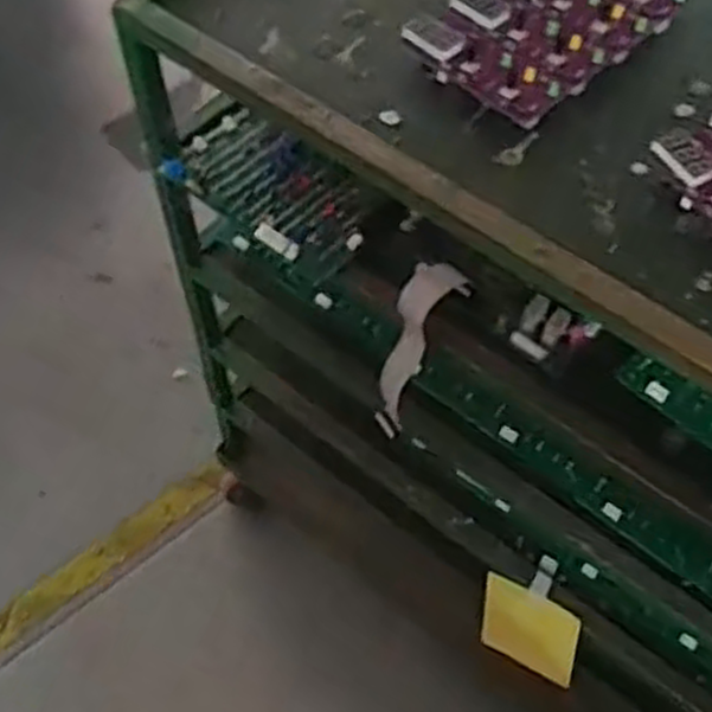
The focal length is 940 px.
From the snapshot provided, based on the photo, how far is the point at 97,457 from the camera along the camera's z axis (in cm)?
187.2

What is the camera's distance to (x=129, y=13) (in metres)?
0.666

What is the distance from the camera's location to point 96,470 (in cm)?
187.5

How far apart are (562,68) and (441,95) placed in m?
0.081

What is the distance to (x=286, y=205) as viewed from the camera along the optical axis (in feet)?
2.467

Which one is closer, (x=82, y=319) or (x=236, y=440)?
(x=236, y=440)

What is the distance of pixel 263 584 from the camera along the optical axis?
1.298 meters

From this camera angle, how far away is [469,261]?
721mm

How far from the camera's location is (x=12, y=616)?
48.94 inches

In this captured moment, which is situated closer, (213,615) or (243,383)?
(243,383)

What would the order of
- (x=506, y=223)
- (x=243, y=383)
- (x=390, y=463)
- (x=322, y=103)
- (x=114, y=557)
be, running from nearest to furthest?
(x=506, y=223) < (x=322, y=103) < (x=390, y=463) < (x=243, y=383) < (x=114, y=557)

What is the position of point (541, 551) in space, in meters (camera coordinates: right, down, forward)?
(0.174, 0.183, 0.882)

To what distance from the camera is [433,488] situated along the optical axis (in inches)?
36.17

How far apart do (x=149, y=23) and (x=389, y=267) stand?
25.2 centimetres

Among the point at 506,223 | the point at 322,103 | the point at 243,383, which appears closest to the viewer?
the point at 506,223

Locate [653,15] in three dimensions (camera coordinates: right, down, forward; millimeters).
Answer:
(207, -236, 650)

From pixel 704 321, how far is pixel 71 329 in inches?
61.28

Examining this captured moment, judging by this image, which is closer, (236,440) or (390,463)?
(390,463)

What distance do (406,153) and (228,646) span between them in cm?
89.4

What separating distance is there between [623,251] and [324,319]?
34.8 cm

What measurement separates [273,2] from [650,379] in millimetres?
379

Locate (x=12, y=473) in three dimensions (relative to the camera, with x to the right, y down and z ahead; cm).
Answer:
(-66.4, 22.6, 183.8)

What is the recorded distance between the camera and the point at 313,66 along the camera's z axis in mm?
646
